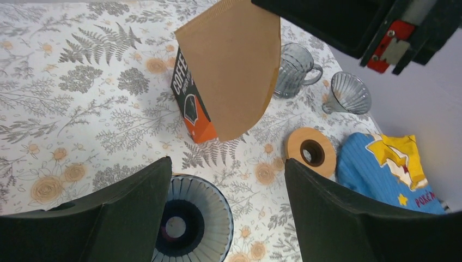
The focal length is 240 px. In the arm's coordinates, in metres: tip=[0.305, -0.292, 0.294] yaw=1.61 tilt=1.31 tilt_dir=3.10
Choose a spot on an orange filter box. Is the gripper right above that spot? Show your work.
Orange filter box: at (191, 107)
Spot straight below the gripper: (197, 192)
Offset right in the picture ≈ 0.001 m
Offset up in the picture ≈ 0.167 m
Picture right, in the arm's axes = (cos(yaw), sin(yaw)) = (cos(1.61), sin(1.61)) = (-0.039, 0.999)
Picture up, in the arm's axes = (-sin(yaw), cos(yaw)) = (-0.999, -0.039)
Move = offset right × picture right + offset up × picture up = 0.001 × (-0.039, 0.999) + 0.167 × (-0.999, -0.039) = (-0.167, -0.006) m
Target = tip + move = (0.305, -0.292) + (-0.167, -0.006) = (0.138, -0.298) m
Length of the move = √((-0.167)² + (-0.006)²) = 0.167 m
Lined up (within 0.02 m)? 0.167 ≥ 0.02, so no
